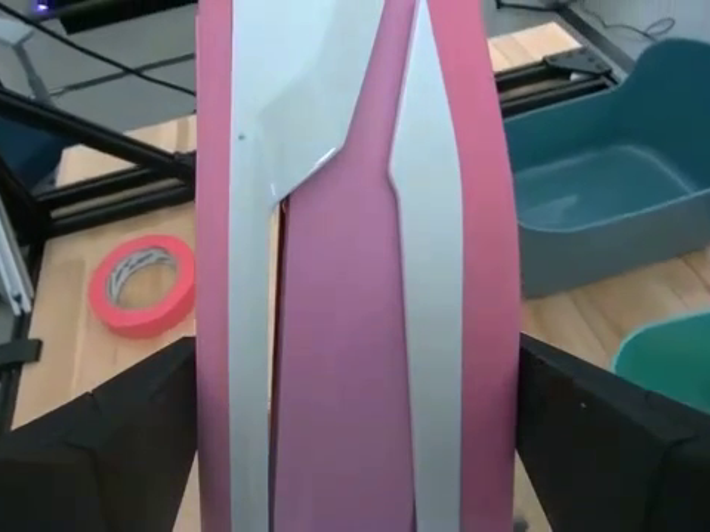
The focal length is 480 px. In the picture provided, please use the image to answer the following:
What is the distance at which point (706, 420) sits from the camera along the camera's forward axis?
0.070 meters

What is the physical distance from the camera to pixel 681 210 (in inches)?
15.00

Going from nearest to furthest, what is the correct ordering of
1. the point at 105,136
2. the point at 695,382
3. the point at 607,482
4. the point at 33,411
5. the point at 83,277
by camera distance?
the point at 607,482 → the point at 695,382 → the point at 33,411 → the point at 105,136 → the point at 83,277

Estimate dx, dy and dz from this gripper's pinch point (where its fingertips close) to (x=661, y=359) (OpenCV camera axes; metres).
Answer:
(0.204, 0.044, 0.229)

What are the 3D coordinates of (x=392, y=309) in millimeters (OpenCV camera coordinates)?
(6, 7, 82)

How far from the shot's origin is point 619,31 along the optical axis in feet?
7.327

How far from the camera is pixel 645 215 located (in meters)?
0.367

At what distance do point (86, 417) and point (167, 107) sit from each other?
2.400m

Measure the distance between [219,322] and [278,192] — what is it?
0.080 feet

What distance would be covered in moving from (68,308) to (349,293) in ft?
1.720

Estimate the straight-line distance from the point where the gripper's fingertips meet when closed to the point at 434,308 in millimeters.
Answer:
32

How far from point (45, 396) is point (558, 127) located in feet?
1.942

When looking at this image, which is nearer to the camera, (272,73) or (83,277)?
(272,73)

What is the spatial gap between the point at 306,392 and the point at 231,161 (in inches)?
1.61

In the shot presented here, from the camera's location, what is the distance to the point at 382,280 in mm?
82

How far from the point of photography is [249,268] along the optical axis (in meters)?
0.079

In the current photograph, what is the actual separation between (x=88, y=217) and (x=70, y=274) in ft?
0.256

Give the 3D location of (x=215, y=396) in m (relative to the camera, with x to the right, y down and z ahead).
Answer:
(-0.025, 0.023, 0.083)

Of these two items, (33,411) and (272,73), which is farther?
(33,411)

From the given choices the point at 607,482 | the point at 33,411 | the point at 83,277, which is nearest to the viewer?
the point at 607,482

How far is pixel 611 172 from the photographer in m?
0.547

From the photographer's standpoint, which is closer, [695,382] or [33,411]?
[695,382]

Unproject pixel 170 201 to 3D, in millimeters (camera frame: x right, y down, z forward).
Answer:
(-229, -80, 576)

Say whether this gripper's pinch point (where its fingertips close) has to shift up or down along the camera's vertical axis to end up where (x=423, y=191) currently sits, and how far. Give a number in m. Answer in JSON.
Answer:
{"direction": "up", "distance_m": 0.032}

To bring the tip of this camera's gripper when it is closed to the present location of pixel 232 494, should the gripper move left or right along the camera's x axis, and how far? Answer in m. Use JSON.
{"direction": "left", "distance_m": 0.021}

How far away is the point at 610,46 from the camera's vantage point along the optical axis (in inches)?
85.45

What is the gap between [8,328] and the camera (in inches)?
19.26
